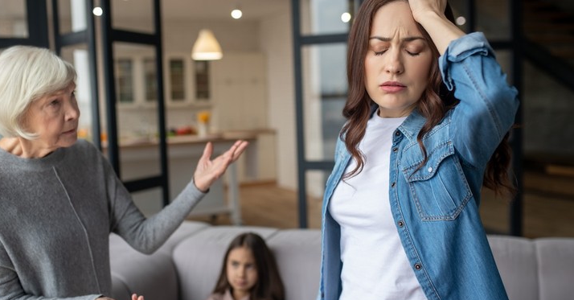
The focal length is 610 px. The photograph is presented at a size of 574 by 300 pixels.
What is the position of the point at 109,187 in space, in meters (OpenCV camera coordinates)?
(-0.48, 0.10, 1.66)

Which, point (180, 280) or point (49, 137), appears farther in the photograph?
point (180, 280)

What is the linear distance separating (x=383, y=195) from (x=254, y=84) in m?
8.69

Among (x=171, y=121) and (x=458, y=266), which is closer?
(x=458, y=266)

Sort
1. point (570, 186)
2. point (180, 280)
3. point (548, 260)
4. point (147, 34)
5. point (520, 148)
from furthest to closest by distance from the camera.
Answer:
1. point (570, 186)
2. point (520, 148)
3. point (147, 34)
4. point (180, 280)
5. point (548, 260)

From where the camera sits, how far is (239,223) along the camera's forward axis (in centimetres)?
646

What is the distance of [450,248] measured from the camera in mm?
1079

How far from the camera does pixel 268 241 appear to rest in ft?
8.53

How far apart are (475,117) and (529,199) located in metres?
6.86

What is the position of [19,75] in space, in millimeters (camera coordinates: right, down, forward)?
(-584, -163, 1332)

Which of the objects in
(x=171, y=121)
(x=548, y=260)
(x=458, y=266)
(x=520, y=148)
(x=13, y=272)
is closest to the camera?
(x=458, y=266)

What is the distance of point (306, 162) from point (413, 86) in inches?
96.0

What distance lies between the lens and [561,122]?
27.1 feet

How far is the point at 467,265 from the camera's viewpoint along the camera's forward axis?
107 cm

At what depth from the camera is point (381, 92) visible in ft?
3.77

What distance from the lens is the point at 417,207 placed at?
1091 mm

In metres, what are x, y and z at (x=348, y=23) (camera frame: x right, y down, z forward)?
(0.35, -0.71, 3.47)

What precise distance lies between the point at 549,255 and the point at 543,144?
6.84 m

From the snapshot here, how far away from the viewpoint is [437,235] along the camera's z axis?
1.08 m

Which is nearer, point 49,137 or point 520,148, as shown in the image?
point 49,137

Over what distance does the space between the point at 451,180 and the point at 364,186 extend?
0.58ft

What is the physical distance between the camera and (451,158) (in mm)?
1059

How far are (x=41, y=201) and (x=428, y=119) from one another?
3.03ft
